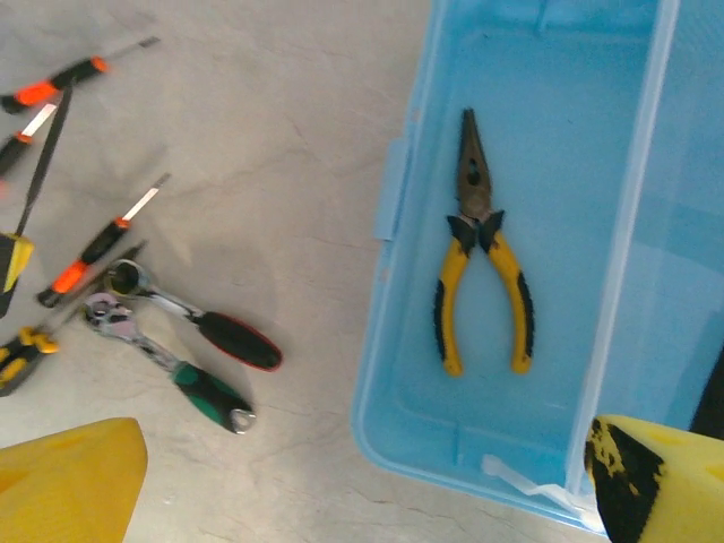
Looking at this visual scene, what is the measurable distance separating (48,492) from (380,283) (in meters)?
0.167

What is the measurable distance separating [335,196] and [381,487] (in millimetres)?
194

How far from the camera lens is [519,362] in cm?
25.8

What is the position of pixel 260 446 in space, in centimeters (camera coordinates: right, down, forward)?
(-6.7, 12.0, 30.8)

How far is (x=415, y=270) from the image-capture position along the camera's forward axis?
281 mm

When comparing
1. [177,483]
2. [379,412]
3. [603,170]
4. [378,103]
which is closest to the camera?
[379,412]

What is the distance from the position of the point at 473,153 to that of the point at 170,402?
0.273 meters

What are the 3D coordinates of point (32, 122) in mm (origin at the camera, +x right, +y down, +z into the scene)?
(-269, -125, 365)

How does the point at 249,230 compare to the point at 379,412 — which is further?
the point at 249,230

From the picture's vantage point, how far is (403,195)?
212 mm

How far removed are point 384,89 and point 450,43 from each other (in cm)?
5.7

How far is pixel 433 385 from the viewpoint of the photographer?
277 millimetres

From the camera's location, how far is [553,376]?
0.861ft

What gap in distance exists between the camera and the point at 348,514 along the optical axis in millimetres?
292

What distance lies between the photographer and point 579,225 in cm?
26.2

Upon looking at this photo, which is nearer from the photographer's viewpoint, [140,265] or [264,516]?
[264,516]

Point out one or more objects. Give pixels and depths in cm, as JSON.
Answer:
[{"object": "red-handled wrench", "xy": [216, 330], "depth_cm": 30.2}]

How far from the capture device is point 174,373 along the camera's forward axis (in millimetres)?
307
